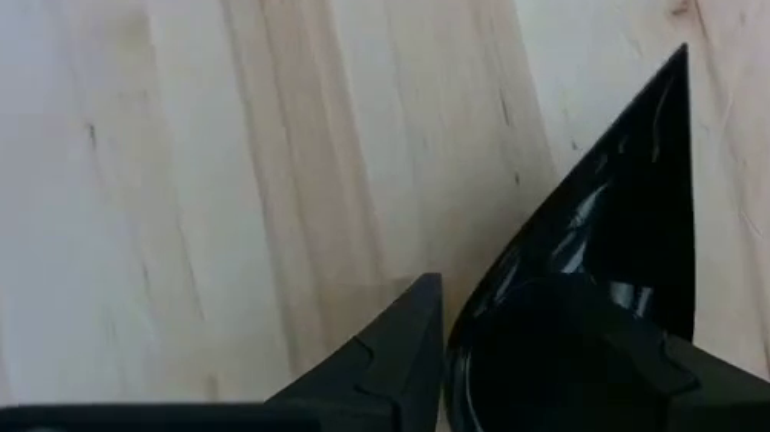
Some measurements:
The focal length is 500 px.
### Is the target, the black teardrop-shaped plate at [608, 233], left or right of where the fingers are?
Right, no doubt.

